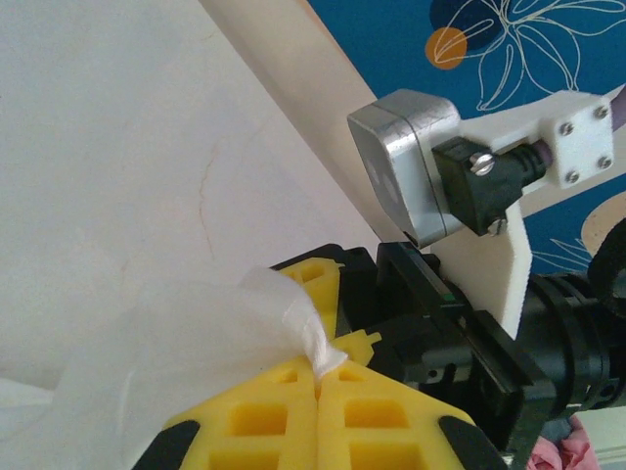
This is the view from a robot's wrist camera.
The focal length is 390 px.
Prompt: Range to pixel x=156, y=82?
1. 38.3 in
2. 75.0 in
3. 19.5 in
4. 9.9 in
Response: 3

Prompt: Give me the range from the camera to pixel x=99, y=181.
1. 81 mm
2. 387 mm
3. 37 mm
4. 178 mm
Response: 2

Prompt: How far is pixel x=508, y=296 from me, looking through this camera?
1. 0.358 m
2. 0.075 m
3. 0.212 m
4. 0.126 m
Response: 4

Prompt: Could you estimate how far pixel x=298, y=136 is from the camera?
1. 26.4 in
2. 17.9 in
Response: 1

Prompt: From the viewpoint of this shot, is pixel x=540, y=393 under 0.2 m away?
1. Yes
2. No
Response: 1

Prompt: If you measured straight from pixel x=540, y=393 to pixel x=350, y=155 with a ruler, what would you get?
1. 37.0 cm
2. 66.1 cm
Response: 2

